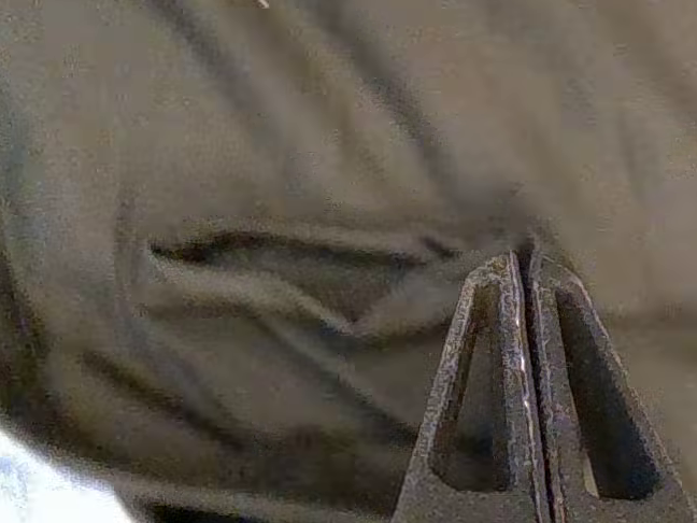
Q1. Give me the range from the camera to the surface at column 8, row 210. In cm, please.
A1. That's 19.6 centimetres.

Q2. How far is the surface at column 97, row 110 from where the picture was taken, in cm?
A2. Somewhere near 19.2 centimetres.

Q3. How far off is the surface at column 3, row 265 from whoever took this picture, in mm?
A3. Close to 197 millimetres.

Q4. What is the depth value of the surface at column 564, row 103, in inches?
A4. I'd say 7.3 inches.

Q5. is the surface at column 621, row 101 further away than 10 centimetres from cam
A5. yes

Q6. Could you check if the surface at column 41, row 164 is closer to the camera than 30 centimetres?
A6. yes

